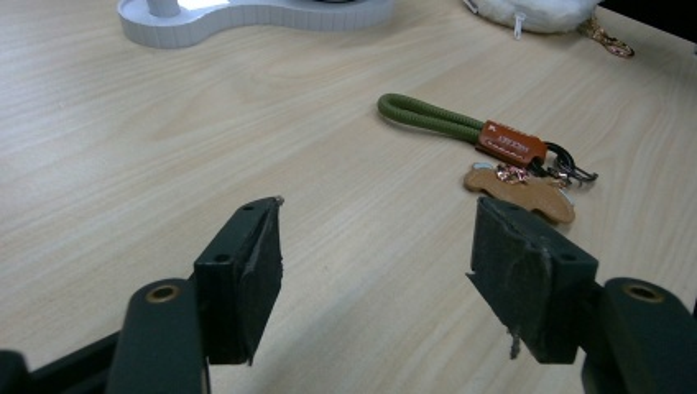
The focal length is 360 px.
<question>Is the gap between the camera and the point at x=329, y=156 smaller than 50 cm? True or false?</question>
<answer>true</answer>
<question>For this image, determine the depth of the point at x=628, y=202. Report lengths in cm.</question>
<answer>about 20.6 cm</answer>
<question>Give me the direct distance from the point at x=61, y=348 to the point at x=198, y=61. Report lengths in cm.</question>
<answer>about 18.4 cm</answer>
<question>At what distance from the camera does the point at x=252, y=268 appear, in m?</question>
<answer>about 0.074 m</answer>
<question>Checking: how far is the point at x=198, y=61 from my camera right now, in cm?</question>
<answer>about 23.5 cm</answer>
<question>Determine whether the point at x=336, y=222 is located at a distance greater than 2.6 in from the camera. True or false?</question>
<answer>true</answer>
